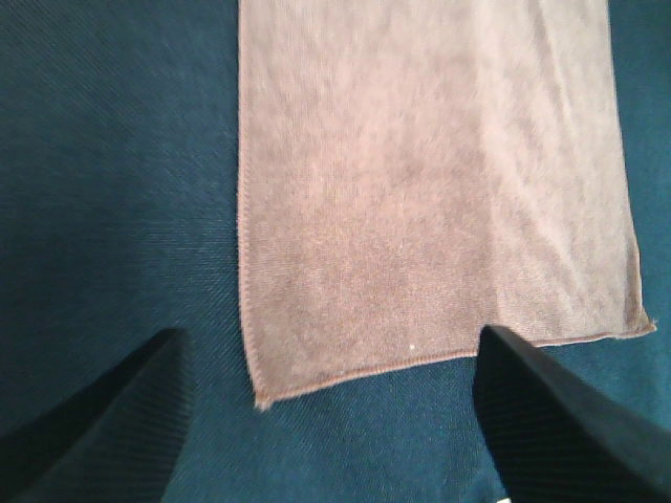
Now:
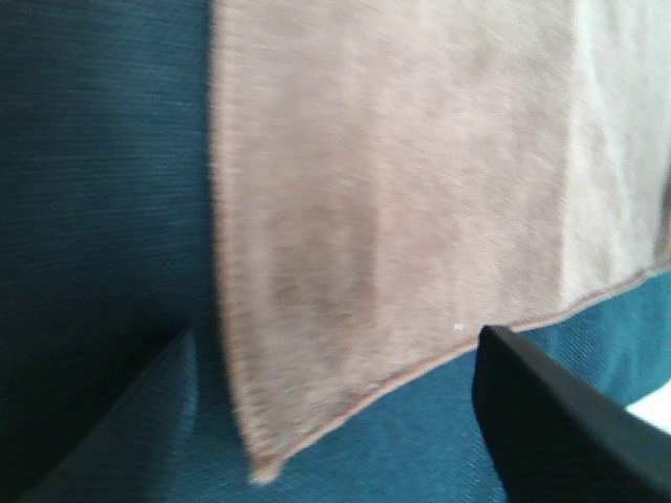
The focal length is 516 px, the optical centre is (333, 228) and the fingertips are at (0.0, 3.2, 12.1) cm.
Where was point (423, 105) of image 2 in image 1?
[369, 198]
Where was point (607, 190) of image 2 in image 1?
[548, 262]
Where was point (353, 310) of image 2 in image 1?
[326, 322]
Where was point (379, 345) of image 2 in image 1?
[346, 348]
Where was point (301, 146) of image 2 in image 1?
[287, 220]
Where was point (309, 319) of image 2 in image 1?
[295, 321]
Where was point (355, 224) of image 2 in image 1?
[326, 267]
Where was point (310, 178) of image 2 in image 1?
[294, 239]
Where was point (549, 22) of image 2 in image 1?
[463, 146]
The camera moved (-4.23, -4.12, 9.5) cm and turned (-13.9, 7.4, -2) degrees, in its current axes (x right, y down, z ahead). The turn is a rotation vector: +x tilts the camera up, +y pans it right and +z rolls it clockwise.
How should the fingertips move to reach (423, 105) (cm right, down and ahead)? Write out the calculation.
Same point in image 1: (369, 198)
Lens distortion: small
Without the rotation = (369, 198) rotated by (13.9, -7.4, 2) degrees = (305, 68)
Disparity in x = 305 - 423 = -118 px
Pixels from centre = 305 - 333 = -28 px
Depth = (focal length * move right - pixels from centre * move ahead) / disparity = (516 * (-4.23) - (-28) * 9.5) / (-118) = (-2182.68 - (-266)) / (-118) = -1916.68 / (-118) = 16.2 cm
Right of the camera = (x - centre x) * depth / focal length = (423 - 333) * 16.2 / 516 = 2.8 cm
Down from the camera = (y - centre y) * depth / focal length = (105 - 228) * 16.2 / 516 = -3.9 cm
From the fingertips = (right, down, depth) - fingertips = (2.8, -3.9, 16.2) - (0.0, 3.2, 12.1) = (2.8, -7.1, 4.1) cm
If I closed now, would that point be between the fingertips? no
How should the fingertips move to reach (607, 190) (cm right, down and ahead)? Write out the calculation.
Same point in image 1: (548, 262)
Lens distortion: small
Without the rotation = (548, 262) rotated by (13.9, -7.4, 2) degrees = (476, 143)
Disparity in x = 476 - 607 = -131 px
Pixels from centre = 476 - 333 = 143 px
Depth = (focal length * move right - pixels from centre * move ahead) / disparity = (516 * (-4.23) - 143 * 9.5) / (-131) = (-2182.68 - 1358.5) / (-131) = -3541.18 / (-131) = 27.0 cm
Right of the camera = (x - centre x) * depth / focal length = (607 - 333) * 27.0 / 516 = 14.3 cm
Down from the camera = (y - centre y) * depth / focal length = (190 - 228) * 27.0 / 516 = -2.0 cm
From the fingertips = (right, down, depth) - fingertips = (14.3, -2.0, 27.0) - (0.0, 3.2, 12.1) = (14.3, -5.2, 14.9) cm
If I closed now, would that point be between the fingertips? no
